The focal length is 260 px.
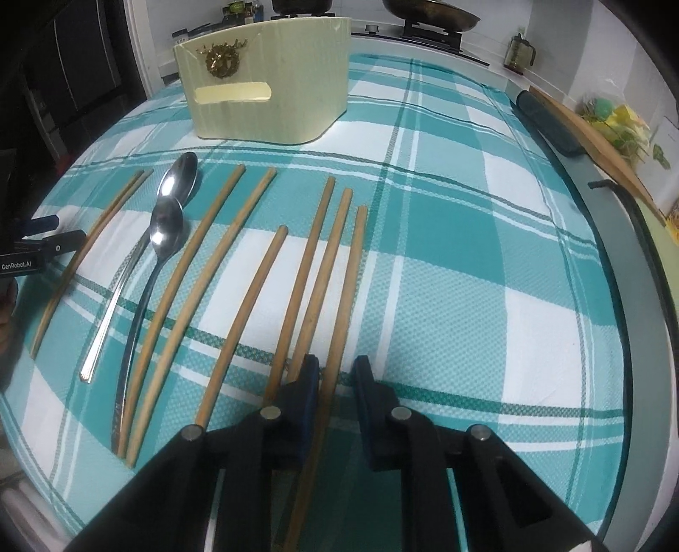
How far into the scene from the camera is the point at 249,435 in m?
0.064

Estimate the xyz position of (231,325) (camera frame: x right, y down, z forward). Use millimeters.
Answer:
(-56, 17, 133)

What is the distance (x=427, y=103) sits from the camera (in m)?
0.281

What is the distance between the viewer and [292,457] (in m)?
0.063

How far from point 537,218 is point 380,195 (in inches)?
6.10

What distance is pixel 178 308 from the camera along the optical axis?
13.6 centimetres

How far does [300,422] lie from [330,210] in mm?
138

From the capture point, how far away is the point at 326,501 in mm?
93

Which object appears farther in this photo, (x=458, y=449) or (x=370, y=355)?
(x=370, y=355)

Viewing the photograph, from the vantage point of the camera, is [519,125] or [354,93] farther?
[519,125]

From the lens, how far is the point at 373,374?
12.3 centimetres

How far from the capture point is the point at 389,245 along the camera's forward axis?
15.8cm

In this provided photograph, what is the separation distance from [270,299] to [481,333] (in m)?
0.120

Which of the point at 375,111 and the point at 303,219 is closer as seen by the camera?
the point at 303,219

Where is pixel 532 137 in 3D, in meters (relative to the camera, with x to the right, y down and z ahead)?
(0.337, -0.267, 0.287)

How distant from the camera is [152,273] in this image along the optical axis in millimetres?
147

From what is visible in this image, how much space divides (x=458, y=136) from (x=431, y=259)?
7.74 inches

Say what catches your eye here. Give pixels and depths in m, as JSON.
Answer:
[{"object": "tablecloth", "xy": [446, 263], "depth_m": 0.153}, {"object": "cream holder", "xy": [267, 81], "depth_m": 0.156}]
